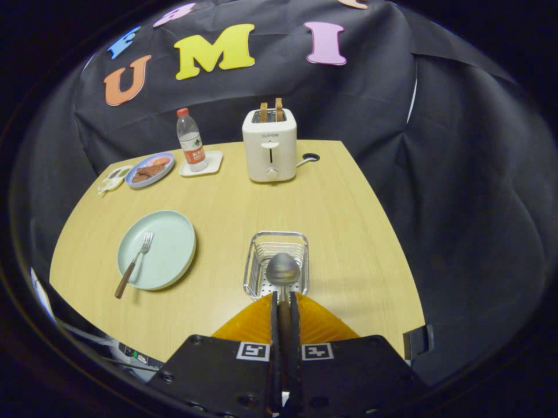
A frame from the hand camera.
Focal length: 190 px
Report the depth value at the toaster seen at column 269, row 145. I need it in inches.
Somewhere near 15.2 in.
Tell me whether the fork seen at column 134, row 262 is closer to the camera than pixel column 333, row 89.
yep
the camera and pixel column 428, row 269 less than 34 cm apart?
nope
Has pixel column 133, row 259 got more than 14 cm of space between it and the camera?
yep
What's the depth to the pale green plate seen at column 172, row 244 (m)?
The depth is 0.336 m.
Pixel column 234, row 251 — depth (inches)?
Depth: 13.1 in.
